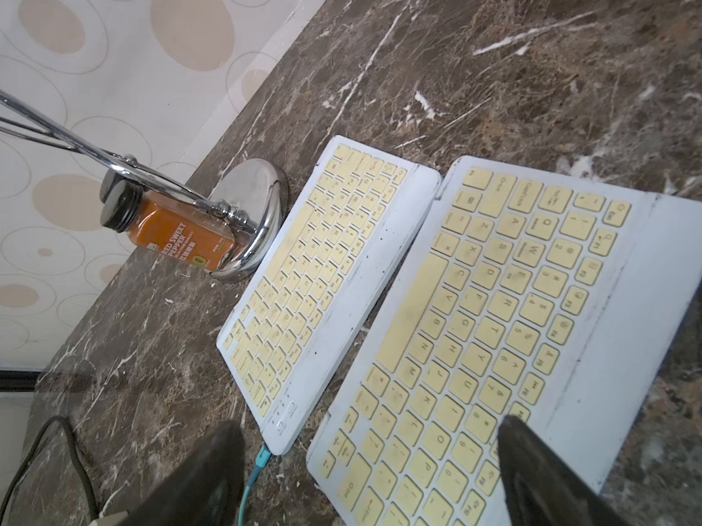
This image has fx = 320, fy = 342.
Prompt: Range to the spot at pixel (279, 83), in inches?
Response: Roughly 18.0 in.

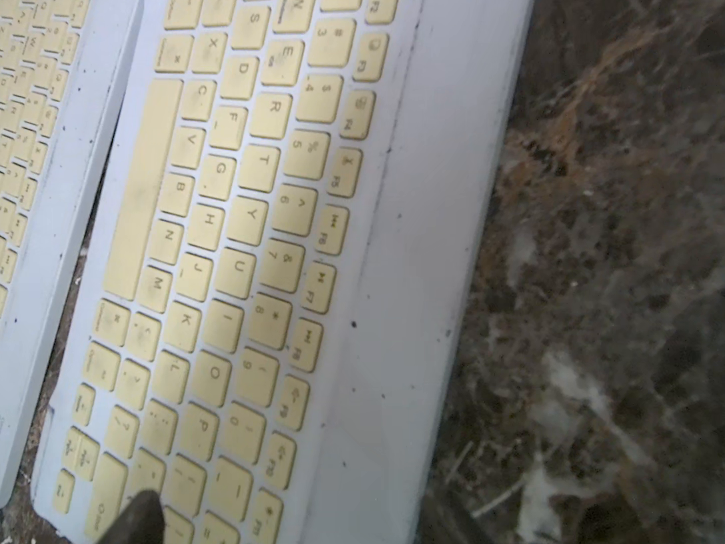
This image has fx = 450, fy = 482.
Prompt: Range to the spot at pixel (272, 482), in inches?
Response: Roughly 5.3 in.

